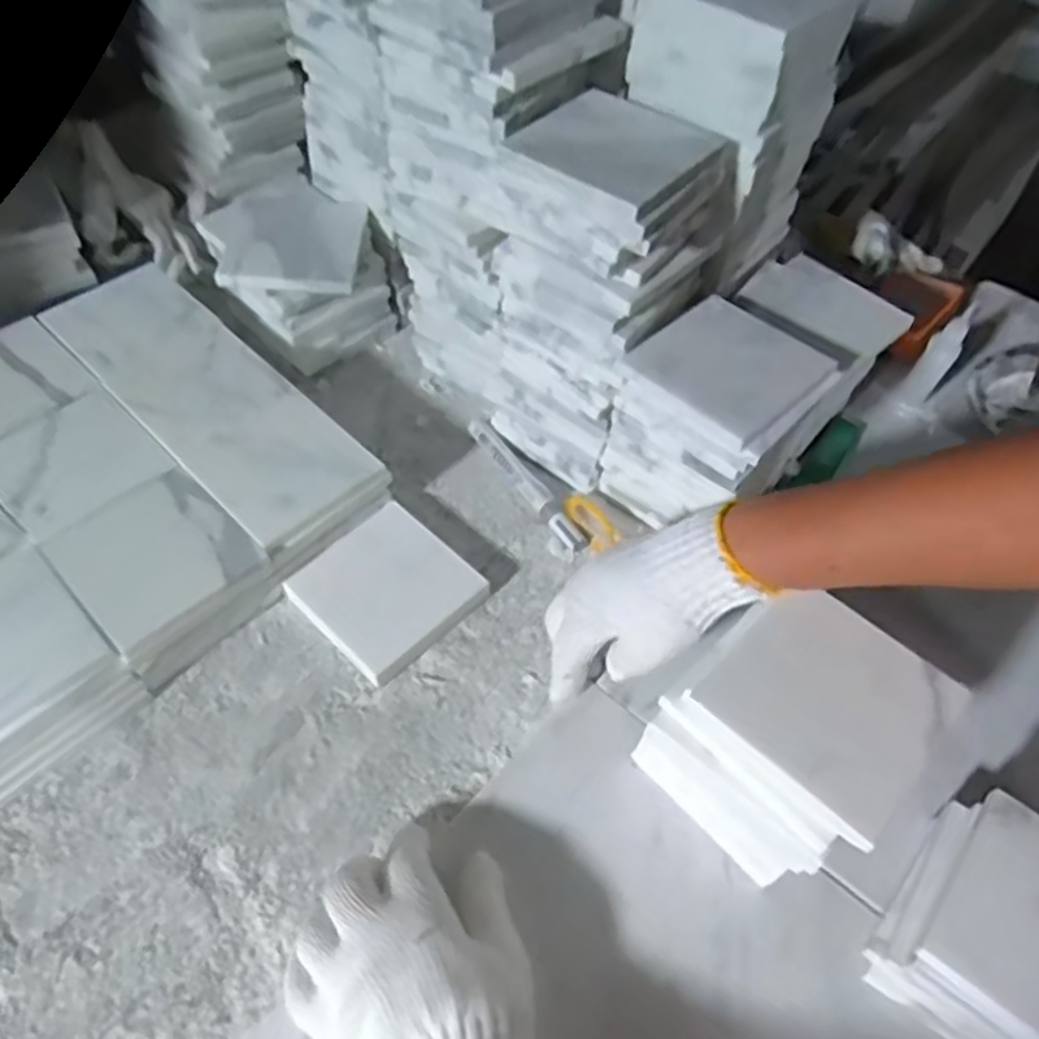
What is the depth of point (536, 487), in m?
0.61
